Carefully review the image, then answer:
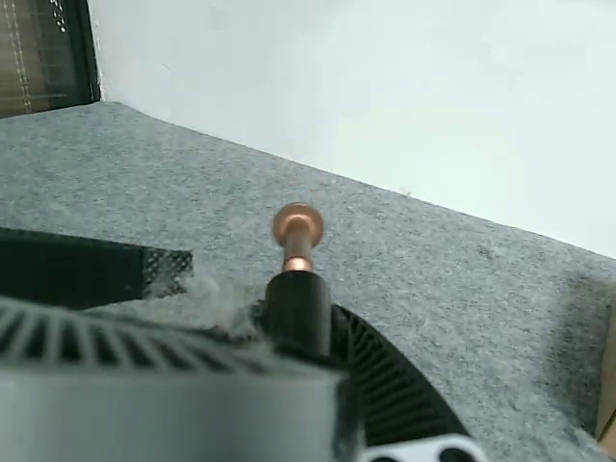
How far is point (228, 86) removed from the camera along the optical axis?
56.6 cm

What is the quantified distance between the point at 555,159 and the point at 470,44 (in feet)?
0.44

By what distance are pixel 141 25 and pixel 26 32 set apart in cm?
18.2

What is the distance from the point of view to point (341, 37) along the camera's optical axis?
46.9cm

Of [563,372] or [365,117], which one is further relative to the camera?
[365,117]

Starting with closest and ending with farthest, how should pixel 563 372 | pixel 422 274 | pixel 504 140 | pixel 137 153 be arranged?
pixel 563 372, pixel 422 274, pixel 504 140, pixel 137 153

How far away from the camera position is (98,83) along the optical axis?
70.3cm

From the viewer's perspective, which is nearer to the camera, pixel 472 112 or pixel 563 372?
pixel 563 372

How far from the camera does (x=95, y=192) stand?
39.8 centimetres

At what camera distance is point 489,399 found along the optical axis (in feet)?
0.78

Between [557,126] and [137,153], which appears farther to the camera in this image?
[137,153]

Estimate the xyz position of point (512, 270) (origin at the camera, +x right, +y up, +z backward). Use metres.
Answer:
(0.163, -0.034, -0.369)

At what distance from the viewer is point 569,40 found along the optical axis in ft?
1.22

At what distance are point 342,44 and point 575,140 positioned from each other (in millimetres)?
251

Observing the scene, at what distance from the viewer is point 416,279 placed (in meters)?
0.34

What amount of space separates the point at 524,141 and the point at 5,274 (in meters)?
0.42

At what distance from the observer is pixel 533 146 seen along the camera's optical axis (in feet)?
1.36

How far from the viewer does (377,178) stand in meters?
0.51

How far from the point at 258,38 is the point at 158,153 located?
0.597 feet

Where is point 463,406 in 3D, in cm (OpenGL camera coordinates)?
(7.7, -9.4, -23.3)

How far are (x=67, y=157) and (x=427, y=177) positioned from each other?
0.39 meters

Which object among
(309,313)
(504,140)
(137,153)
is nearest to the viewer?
(309,313)

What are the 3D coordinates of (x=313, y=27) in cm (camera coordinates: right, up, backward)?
(-0.8, 22.5, -48.0)
